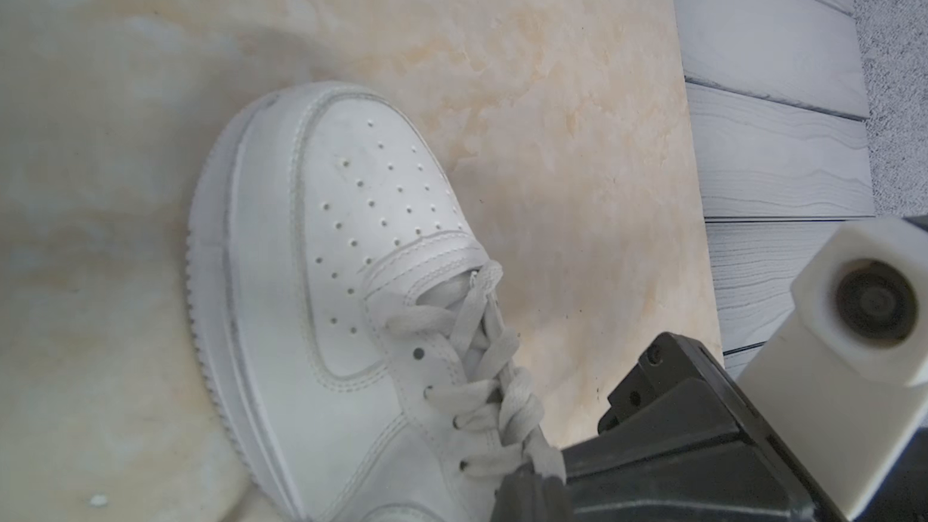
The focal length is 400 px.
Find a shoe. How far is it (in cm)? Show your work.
Position in the image: (381, 407)
Opposite edges: (212, 392), (497, 302)
Size in the image = √((497 − 212)² + (392 − 302)²) = 299 px
Physical size ≈ 10.0 cm
Depth = focal length × physical size ÷ size in the image = 400 × 10.0 ÷ 299 = 13.4 cm
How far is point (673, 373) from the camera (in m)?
0.150
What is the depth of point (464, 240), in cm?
15.8
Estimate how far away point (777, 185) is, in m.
0.605
